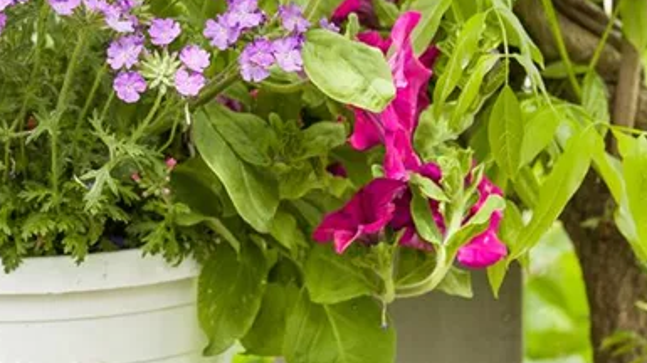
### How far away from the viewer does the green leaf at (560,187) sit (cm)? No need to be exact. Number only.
127

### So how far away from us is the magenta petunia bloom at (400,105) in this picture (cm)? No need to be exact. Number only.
128

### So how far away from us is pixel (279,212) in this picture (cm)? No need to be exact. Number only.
134

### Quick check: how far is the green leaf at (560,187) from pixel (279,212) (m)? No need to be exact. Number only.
0.16

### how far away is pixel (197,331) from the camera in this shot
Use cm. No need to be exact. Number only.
138

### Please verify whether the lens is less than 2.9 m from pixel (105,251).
yep

